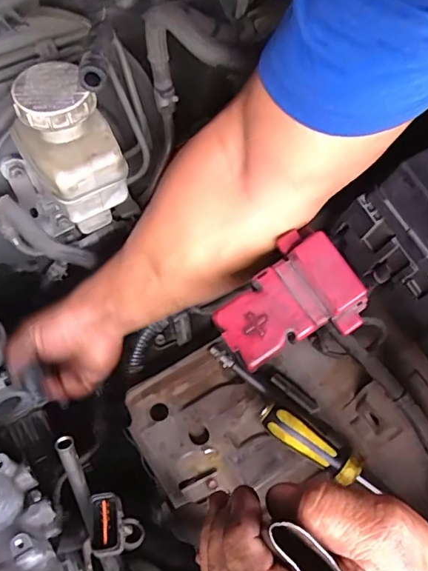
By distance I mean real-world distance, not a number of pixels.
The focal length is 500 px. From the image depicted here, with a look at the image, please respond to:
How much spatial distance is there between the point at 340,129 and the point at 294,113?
0.027 m

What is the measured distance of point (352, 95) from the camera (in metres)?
0.276

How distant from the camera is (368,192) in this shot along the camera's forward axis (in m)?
0.381

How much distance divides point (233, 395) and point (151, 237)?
0.207m

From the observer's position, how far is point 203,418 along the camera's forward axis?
0.512 metres

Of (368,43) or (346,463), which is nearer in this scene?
(368,43)

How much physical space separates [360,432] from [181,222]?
277 millimetres

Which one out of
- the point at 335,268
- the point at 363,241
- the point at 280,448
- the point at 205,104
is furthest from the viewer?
the point at 205,104

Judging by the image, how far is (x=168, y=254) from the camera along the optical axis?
39.6 cm

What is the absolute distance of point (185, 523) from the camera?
371 mm

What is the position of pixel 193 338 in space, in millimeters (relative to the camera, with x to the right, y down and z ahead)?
(-23, 61, 565)

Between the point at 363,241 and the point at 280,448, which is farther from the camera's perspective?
the point at 280,448

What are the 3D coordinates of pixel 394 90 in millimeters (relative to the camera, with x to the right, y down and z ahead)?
(95, -102, 276)

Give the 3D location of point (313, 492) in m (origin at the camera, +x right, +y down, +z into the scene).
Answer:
(0.045, 0.093, 0.221)

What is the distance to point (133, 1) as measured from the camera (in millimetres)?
489

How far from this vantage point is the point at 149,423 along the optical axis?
0.509 metres

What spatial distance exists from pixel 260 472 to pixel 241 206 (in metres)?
0.271

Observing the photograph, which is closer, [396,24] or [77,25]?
[396,24]

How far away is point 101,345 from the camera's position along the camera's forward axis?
506 millimetres

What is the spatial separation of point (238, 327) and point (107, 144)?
0.548ft

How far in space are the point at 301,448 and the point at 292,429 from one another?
2.0cm

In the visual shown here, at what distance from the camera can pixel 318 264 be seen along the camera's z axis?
34.5 cm

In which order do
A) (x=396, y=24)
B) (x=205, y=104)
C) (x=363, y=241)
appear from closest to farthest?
(x=396, y=24)
(x=363, y=241)
(x=205, y=104)
